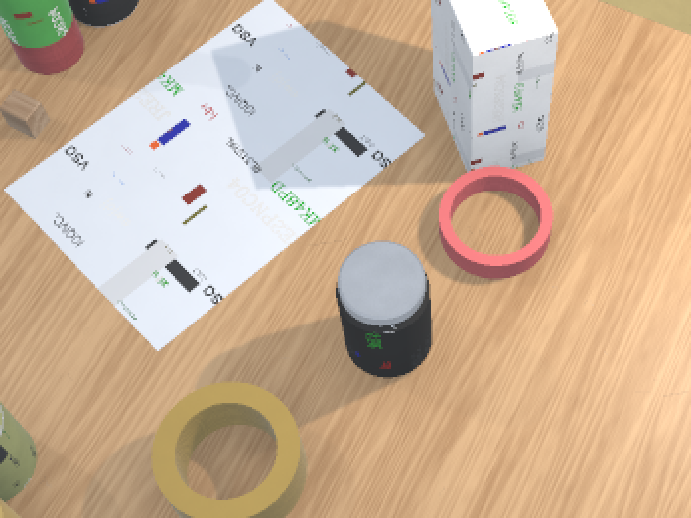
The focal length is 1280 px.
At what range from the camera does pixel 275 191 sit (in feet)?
3.655

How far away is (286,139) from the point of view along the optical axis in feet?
3.732

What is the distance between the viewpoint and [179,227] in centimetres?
110.5

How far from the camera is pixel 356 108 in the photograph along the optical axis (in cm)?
114.7

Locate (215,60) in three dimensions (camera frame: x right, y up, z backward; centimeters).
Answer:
(-11.6, 17.8, -118.2)

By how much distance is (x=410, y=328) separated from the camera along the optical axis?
3.115 ft

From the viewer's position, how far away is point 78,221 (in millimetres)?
1115

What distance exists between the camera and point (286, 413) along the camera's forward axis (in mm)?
968

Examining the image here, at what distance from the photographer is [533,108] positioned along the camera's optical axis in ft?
3.384

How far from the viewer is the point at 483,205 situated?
1.092 meters
